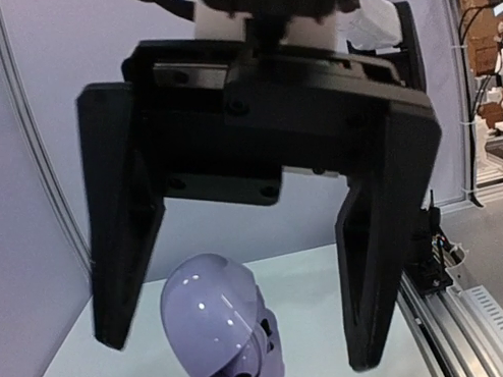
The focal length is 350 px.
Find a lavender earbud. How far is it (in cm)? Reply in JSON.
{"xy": [216, 319], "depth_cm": 7.2}
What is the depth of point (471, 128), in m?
0.675
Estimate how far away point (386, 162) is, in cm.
9.1
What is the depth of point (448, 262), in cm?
58.1
